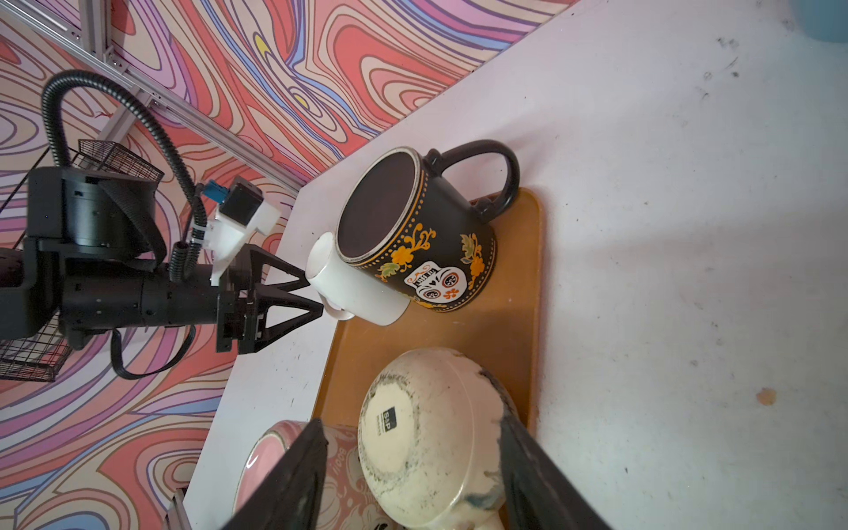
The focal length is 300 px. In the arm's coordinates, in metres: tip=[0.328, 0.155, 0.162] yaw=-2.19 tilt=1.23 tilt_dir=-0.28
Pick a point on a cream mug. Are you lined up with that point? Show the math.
Cream mug: pixel (426, 436)
Where the gripper would land if lowered vertically: (567, 460)
Offset right in the picture: about -0.039 m
Offset up in the picture: about 0.009 m
Picture right, in the arm's axes = (cos(yaw), sin(yaw)) = (cos(-2.19), sin(-2.19)) = (-0.580, -0.814)
Picture up, in the arm's axes = (-sin(yaw), cos(yaw)) = (0.814, -0.580)
Move = offset right * picture right + offset up * picture up = -0.039 * (-0.580, -0.814) + 0.009 * (0.814, -0.580) = (0.030, 0.027) m
Target = tip + move = (0.328, 0.155) + (0.030, 0.027) = (0.358, 0.182) m
Distance to move = sqrt(0.030^2 + 0.027^2) = 0.040 m
Lined up (within 0.02 m)? 0.040 >= 0.02, so no
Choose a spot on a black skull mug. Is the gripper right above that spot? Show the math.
Black skull mug: pixel (441, 257)
Where the gripper would land if lowered vertically: (567, 460)
Offset right in the picture: about -0.033 m
Offset up in the picture: about 0.127 m
Picture right, in the arm's axes = (cos(yaw), sin(yaw)) = (cos(-2.19), sin(-2.19)) = (-0.580, -0.814)
Picture up, in the arm's axes = (-sin(yaw), cos(yaw)) = (0.814, -0.580)
Move = offset right * picture right + offset up * picture up = -0.033 * (-0.580, -0.814) + 0.127 * (0.814, -0.580) = (0.123, -0.047) m
Target = tip + move = (0.328, 0.155) + (0.123, -0.047) = (0.451, 0.108) m
Distance to move = sqrt(0.123^2 + (-0.047)^2) = 0.132 m
Lined up (within 0.02 m)? 0.132 >= 0.02, so no
